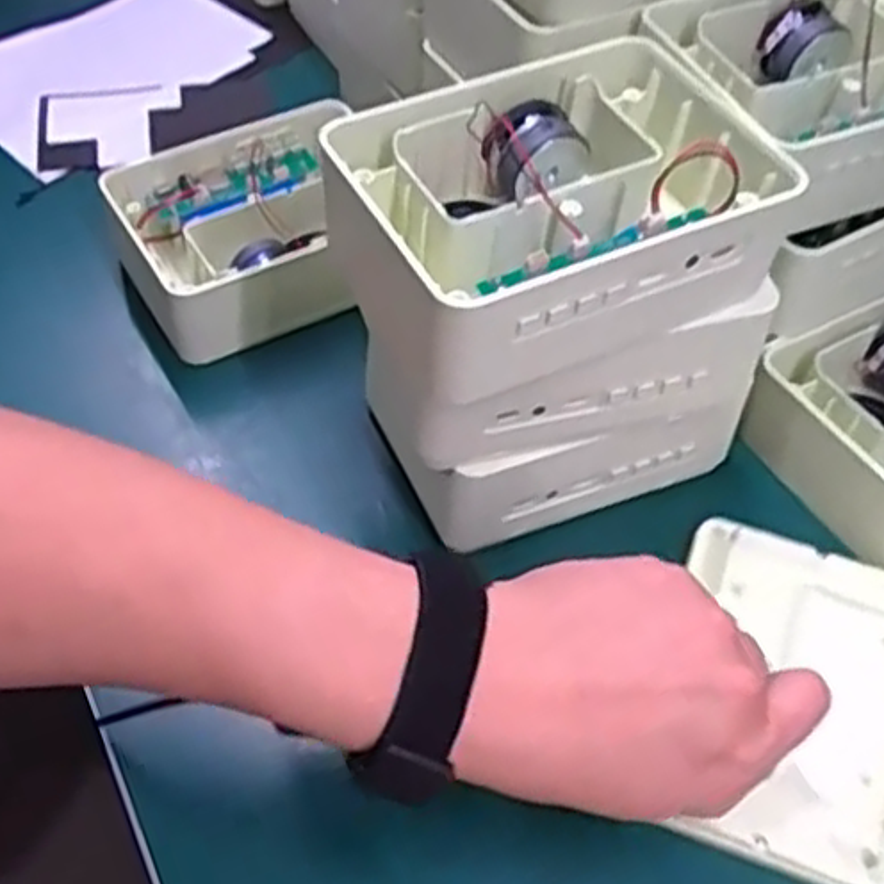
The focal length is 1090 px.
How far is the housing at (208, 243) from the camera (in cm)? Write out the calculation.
Opposite edges: (102, 194), (347, 112)
Physical size ≈ 13.4 cm
Size in pixels = √((347 - 102)² + (194 - 112)²) = 258 px
Depth = focal length × physical size / size in pixels = 1090 × 13.4 / 258 = 56.6 cm
